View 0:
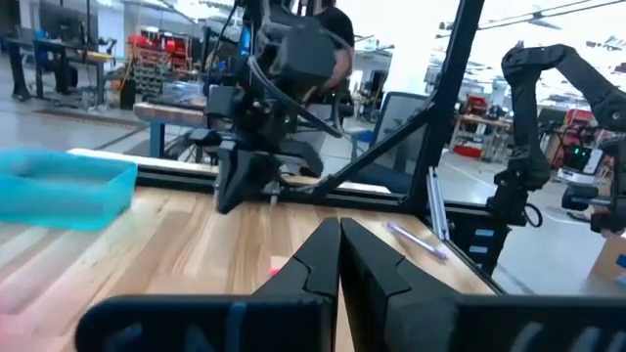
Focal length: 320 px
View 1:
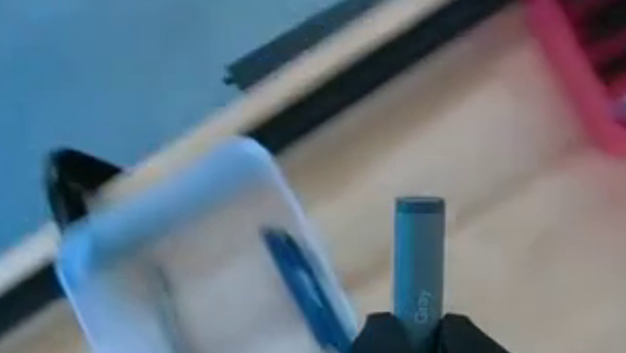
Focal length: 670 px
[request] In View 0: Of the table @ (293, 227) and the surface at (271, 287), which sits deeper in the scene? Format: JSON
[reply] {"answer": "table @ (293, 227)"}
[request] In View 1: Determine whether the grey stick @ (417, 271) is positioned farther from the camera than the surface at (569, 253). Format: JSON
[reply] {"answer": false}
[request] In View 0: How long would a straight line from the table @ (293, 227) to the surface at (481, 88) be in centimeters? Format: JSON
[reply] {"answer_cm": 476}
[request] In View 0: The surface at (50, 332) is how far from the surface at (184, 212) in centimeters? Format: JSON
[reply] {"answer_cm": 27}
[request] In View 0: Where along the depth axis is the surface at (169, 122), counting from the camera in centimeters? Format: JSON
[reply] {"answer_cm": 151}
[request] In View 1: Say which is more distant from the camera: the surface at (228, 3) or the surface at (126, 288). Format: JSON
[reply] {"answer": "surface at (228, 3)"}
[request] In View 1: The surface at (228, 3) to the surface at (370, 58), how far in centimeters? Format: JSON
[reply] {"answer_cm": 107}
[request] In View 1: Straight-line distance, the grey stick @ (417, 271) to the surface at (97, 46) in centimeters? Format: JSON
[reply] {"answer_cm": 147}
